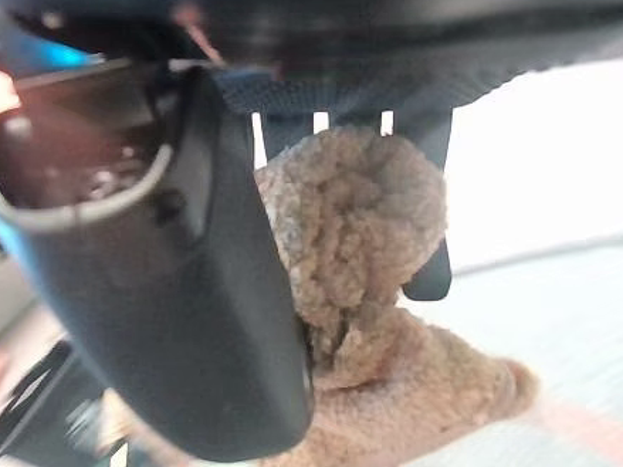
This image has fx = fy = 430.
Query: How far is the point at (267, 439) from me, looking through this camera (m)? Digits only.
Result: 0.077
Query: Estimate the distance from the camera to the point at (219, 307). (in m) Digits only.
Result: 0.062
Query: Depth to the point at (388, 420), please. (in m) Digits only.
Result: 0.095
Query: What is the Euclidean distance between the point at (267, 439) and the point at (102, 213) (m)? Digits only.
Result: 0.050
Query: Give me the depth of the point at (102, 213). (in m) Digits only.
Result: 0.051
